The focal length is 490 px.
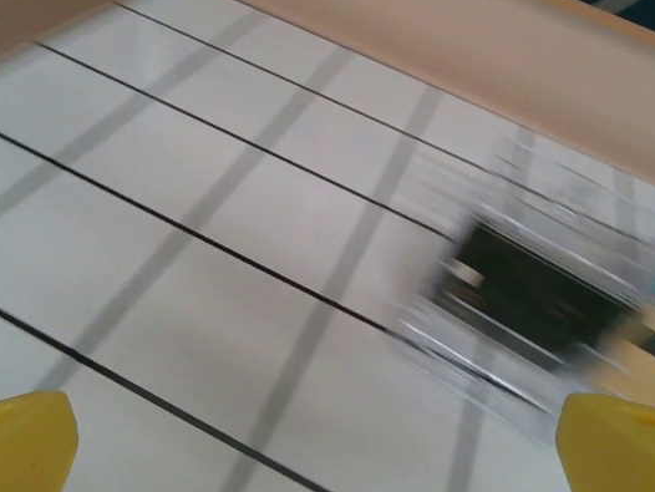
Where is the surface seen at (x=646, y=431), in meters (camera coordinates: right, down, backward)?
(0.048, 0.028, -0.076)

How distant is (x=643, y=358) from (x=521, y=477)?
87 mm

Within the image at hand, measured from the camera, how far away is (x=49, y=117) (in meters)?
0.338

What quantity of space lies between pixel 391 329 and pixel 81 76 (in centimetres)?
30.4

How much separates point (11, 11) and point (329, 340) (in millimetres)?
377

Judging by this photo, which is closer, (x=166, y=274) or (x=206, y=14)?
(x=166, y=274)

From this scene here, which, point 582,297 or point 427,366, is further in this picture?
point 427,366

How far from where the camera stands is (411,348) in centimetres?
29.3

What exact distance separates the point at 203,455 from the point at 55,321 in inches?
4.04

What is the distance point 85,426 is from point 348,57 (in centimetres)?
40.9

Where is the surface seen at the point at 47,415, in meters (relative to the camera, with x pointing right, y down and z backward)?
(-0.049, 0.030, -0.085)

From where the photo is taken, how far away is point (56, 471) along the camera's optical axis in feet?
0.290

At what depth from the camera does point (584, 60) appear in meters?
0.460

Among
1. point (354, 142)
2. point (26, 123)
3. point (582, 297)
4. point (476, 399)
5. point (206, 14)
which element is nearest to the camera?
point (582, 297)

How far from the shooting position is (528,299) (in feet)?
0.867

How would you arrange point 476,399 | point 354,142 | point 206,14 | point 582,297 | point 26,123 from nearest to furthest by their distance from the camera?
point 582,297
point 476,399
point 26,123
point 354,142
point 206,14

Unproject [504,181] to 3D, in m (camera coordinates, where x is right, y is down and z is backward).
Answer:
(0.152, -0.056, -0.426)

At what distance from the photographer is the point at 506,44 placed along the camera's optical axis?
0.475 metres

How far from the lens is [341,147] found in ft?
1.306

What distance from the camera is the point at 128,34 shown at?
427mm

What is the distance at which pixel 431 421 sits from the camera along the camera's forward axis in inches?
10.54

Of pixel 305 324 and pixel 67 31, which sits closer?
pixel 305 324

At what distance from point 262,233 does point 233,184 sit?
4.7cm
